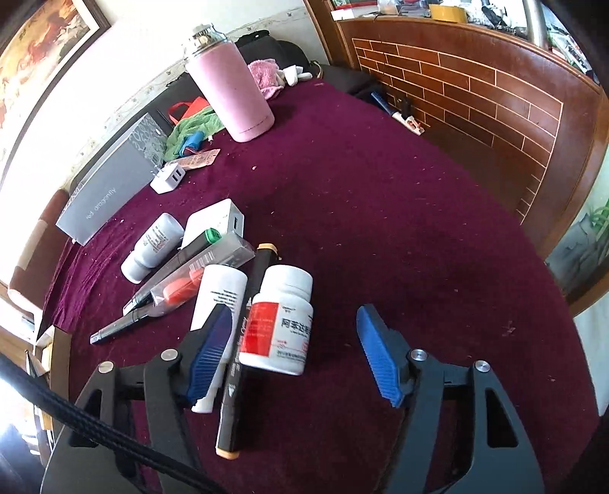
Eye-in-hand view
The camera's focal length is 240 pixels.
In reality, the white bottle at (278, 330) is 32 mm wide.
